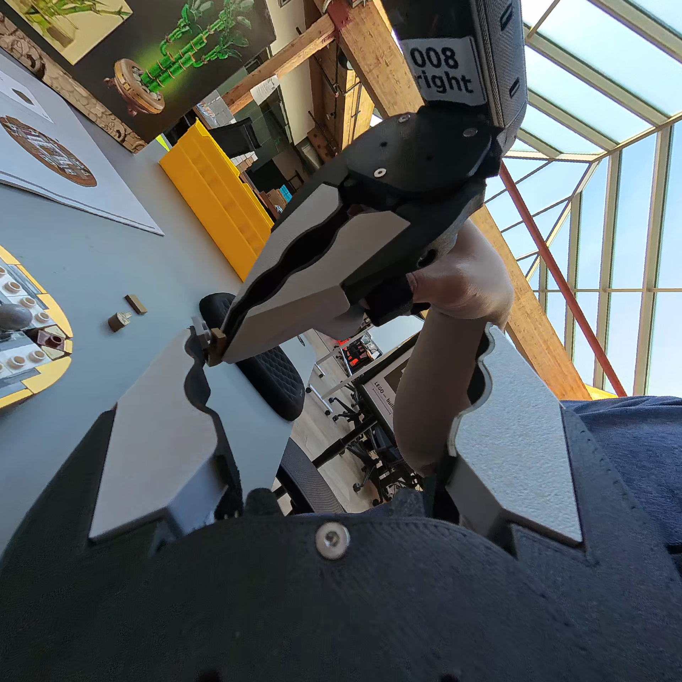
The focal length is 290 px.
As the crow flies, the spot at pixel (5, 286) to the grey plate at (201, 328) is 82 mm.
The instruction booklet at (55, 158) is at a depth of 238 mm.
Given the grey plate at (201, 328) and the yellow bin at (214, 195), the farther one from the lens is the yellow bin.
Seen from the camera, of the spot at pixel (621, 390) and the spot at pixel (71, 288) the further one is the spot at pixel (621, 390).
From the yellow bin at (214, 195) to the spot at pixel (102, 52) it is 213 mm.
As far as I can tell, the spot at pixel (140, 410) is 81 mm from the camera.
Comparing the spot at pixel (5, 286) and the spot at pixel (251, 453), the smaller distance from the camera belongs to the spot at pixel (5, 286).
